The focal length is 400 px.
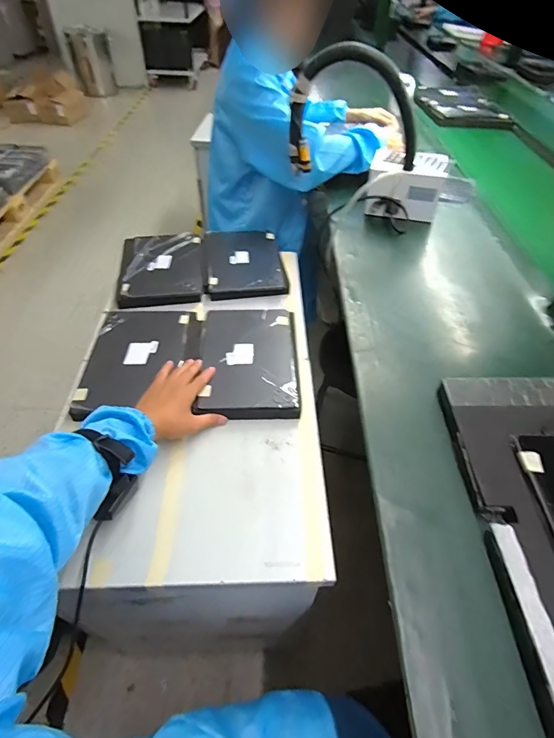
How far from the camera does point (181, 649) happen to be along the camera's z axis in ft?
3.038

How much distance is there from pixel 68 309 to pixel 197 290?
44.01 inches

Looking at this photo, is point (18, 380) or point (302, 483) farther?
point (18, 380)

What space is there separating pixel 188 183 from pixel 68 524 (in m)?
1.977

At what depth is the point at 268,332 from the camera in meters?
0.781

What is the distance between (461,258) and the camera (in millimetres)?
793

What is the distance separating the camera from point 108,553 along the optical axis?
0.531 metres

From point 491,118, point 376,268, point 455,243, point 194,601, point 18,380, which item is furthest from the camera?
point 18,380

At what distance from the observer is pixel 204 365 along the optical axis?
0.715m

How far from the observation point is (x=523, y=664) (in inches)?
13.93

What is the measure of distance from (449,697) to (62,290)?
1.911 meters

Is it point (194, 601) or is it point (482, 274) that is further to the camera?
point (482, 274)

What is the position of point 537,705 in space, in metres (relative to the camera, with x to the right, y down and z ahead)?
(0.219, 0.283, 0.335)

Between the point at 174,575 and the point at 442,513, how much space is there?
34.5 centimetres

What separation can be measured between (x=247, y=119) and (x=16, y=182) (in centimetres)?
166.2

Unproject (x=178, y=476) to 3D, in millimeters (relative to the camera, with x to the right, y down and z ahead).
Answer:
(-149, 162, 601)

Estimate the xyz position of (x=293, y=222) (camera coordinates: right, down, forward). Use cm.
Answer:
(5.0, -45.1, 122.1)

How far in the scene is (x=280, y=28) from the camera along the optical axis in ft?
3.285

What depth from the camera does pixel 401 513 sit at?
1.462 feet

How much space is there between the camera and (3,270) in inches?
72.14

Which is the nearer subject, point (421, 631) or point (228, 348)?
point (421, 631)

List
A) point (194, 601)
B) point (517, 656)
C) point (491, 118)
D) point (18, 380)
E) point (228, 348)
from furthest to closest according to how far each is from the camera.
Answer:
1. point (18, 380)
2. point (491, 118)
3. point (228, 348)
4. point (194, 601)
5. point (517, 656)

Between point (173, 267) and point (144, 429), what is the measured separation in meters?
0.505
